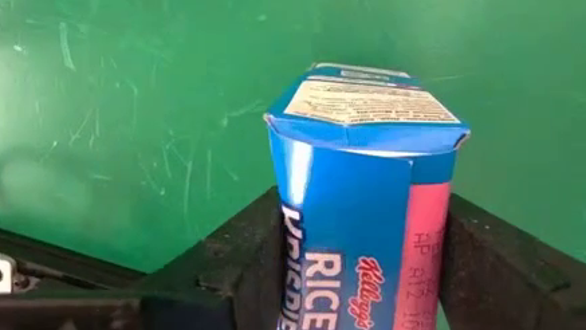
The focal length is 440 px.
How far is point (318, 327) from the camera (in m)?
0.090
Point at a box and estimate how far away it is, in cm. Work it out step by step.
Pixel: (365, 137)
Edge pixels: (283, 213), (445, 213)
Size in pixels = 445 - 283 = 162 px
True size ≈ 3.2 cm
Distance from the camera = focal length × true size / size in pixels = 440 × 3.2 / 162 = 8.7 cm
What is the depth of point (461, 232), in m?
0.082
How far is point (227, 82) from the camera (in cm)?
21.3
